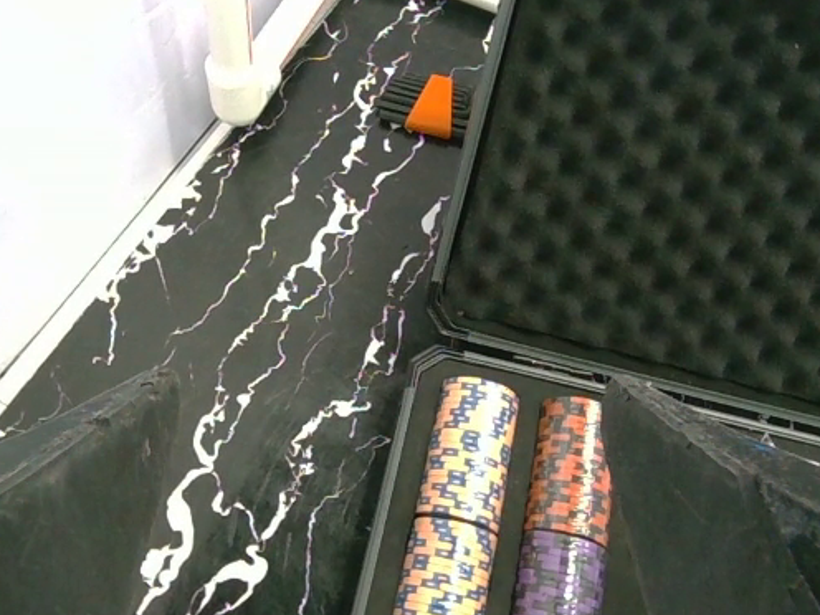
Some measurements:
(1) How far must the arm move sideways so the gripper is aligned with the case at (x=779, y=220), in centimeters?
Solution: right by 19.5 cm
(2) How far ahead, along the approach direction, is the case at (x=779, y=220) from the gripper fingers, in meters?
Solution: 0.181 m
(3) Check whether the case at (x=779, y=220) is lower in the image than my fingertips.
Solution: no
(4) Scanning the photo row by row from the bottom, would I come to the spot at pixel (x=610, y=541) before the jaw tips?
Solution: yes
